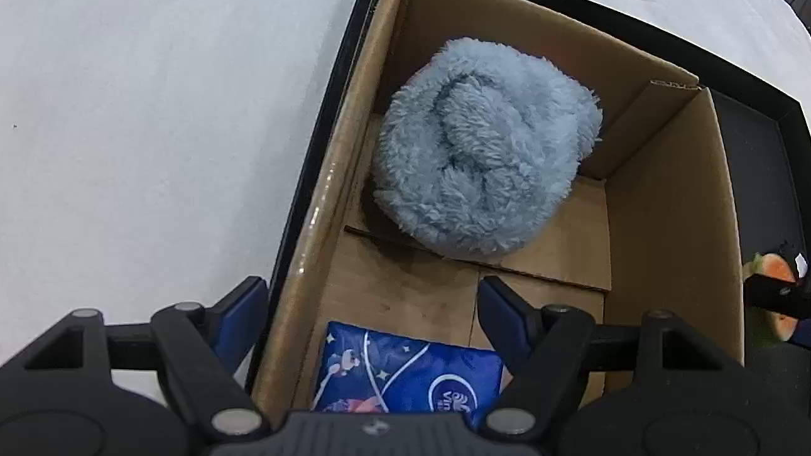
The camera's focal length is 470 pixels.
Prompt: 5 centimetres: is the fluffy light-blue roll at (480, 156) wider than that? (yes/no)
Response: yes

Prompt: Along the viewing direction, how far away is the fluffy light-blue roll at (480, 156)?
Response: approx. 150 millimetres

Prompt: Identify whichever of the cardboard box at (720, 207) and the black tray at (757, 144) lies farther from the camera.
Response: the black tray

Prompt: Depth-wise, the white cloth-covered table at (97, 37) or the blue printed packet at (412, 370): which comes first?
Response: the blue printed packet

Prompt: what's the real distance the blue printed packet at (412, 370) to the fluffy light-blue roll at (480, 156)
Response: approx. 76 millimetres

